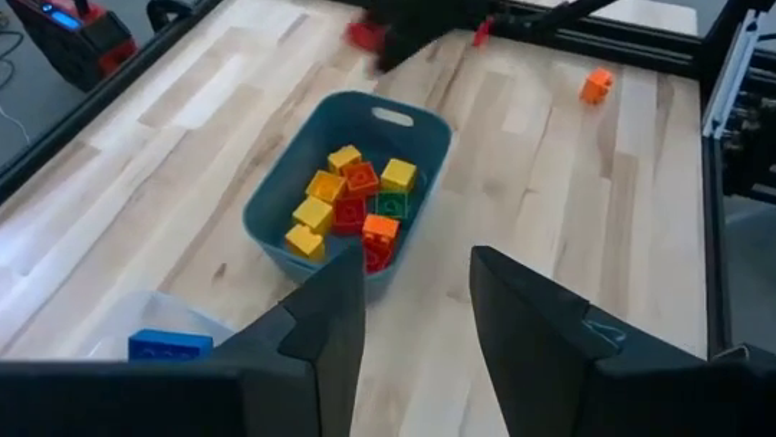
Question: How far must the fingertips go to be at the red block near [349, 206]? (in inches) Answer in JSON.
Answer: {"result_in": 14.9}

Question: How far are the tips of the gripper jaws from the green block near [391, 200]? (in inches) Answer in JSON.
Answer: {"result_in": 14.8}

Question: Is the fingertip distance to the yellow block near [313, 213] shorter than 10 in? Answer in JSON.
Answer: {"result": false}

